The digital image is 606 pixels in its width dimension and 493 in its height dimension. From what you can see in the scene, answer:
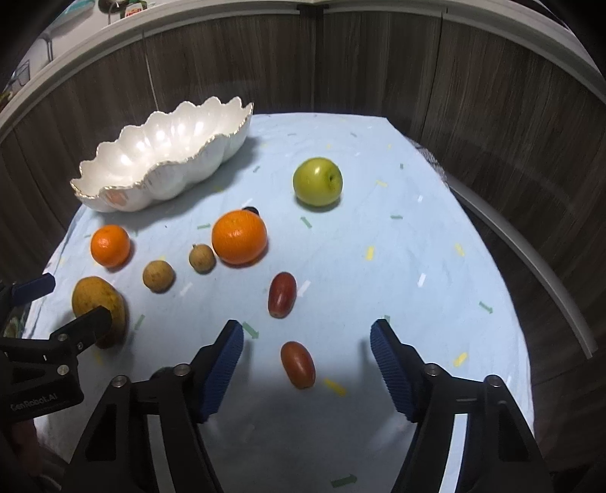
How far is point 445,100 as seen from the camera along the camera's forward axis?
0.286m

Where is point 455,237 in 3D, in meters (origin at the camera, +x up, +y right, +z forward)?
(0.023, 0.149, 0.199)

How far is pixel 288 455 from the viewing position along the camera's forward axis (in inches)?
3.95

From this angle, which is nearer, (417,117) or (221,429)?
(221,429)

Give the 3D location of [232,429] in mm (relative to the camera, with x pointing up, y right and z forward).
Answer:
(-101, -44, 109)

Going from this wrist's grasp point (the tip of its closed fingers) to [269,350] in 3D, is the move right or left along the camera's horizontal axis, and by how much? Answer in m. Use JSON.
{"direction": "left", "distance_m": 0.025}

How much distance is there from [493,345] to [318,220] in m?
0.192

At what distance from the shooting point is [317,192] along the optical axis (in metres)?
0.205

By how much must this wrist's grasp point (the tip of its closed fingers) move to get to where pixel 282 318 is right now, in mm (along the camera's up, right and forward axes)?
(-3, -17, 29)

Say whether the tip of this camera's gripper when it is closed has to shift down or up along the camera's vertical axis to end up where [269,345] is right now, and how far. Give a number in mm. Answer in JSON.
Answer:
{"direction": "down", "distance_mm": 19}

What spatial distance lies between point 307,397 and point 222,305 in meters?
0.089

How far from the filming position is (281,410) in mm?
118

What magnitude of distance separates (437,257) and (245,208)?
0.184 m

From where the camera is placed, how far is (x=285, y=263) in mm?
187

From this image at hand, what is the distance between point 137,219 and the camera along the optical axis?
0.226 metres

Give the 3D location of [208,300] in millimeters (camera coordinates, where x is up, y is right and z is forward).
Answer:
(-30, -75, 166)

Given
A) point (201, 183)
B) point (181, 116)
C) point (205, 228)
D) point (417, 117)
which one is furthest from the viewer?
point (417, 117)

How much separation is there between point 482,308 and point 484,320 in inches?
0.43

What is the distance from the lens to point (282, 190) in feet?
0.811

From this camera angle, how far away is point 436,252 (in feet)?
0.621

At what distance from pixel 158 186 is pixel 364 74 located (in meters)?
0.494

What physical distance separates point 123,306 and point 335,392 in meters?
0.175

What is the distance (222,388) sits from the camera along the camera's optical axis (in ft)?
0.266

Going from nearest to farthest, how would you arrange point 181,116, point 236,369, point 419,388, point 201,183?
point 419,388 → point 236,369 → point 201,183 → point 181,116

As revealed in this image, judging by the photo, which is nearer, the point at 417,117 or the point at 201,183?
the point at 201,183

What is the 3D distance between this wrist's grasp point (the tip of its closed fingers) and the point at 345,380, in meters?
0.044

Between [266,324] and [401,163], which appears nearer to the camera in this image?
[266,324]
